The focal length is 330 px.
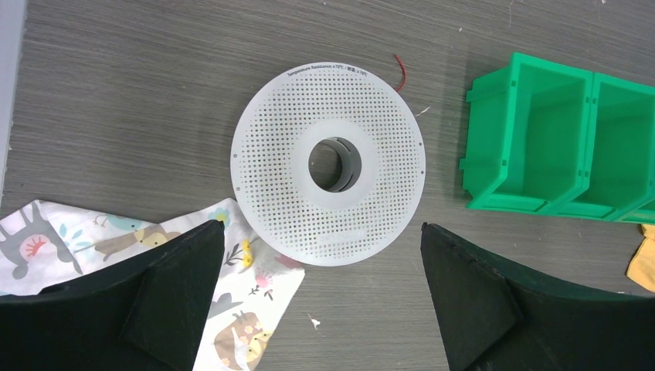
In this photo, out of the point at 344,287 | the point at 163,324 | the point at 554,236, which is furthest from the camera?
the point at 554,236

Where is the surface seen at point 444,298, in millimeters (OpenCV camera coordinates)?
(42, 40, 118)

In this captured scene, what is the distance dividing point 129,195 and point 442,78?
393mm

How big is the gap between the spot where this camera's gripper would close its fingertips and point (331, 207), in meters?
0.176

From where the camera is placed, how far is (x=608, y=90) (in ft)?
1.380

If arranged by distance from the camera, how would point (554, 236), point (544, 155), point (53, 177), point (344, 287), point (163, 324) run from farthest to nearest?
point (554, 236)
point (544, 155)
point (344, 287)
point (53, 177)
point (163, 324)

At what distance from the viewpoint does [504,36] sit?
45.4cm

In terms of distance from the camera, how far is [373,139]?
0.335 meters

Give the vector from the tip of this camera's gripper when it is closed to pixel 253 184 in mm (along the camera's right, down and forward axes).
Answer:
(-65, -21, 154)

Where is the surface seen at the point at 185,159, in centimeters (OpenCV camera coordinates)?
(-14.9, -3.0, 35.1)

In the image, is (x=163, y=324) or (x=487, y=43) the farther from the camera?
(x=487, y=43)

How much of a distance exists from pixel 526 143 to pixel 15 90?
591 mm

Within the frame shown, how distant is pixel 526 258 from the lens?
477mm

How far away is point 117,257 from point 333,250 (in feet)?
0.705

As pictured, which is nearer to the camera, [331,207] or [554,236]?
[331,207]

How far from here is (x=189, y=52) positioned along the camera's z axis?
348mm

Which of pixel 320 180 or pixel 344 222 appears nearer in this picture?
pixel 344 222

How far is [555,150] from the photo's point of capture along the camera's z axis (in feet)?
1.383

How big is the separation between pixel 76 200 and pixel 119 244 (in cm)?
5.9

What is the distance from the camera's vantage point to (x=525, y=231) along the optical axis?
47.5 centimetres

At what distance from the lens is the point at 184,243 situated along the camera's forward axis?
0.110 metres

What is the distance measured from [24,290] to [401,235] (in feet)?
1.301

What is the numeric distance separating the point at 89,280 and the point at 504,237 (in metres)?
0.494

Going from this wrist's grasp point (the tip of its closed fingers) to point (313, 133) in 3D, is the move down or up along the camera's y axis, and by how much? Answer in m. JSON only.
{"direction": "up", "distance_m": 0.069}

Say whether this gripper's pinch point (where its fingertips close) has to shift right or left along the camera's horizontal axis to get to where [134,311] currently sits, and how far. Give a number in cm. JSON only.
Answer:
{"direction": "left", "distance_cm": 4.4}

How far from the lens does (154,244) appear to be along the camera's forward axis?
337 mm

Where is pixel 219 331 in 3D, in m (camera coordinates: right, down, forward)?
(-0.112, 0.150, 0.345)
